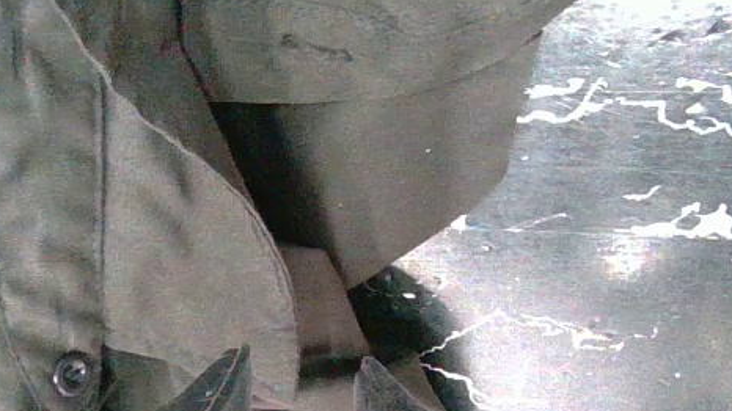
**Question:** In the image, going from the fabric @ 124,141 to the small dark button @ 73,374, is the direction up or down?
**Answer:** down

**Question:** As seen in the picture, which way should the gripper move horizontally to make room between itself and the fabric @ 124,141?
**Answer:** right

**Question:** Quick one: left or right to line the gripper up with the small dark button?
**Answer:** left

